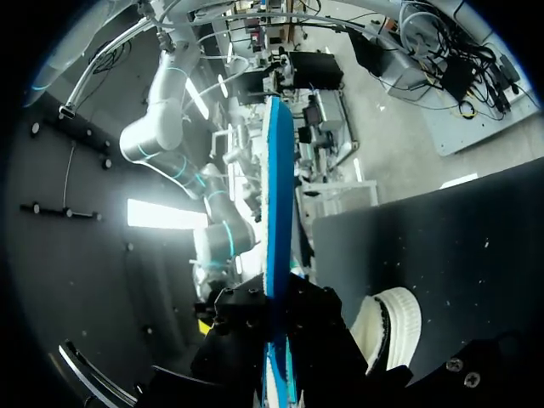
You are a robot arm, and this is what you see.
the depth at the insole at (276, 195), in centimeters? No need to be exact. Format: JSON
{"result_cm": 7}

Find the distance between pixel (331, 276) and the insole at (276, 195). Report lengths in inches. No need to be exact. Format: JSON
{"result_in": 19}

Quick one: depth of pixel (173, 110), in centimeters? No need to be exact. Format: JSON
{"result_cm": 36}

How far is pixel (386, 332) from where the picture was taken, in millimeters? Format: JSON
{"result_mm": 123}

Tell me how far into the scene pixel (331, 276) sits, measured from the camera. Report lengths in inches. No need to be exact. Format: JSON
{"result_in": 19}

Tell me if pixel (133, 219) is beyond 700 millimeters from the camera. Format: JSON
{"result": true}

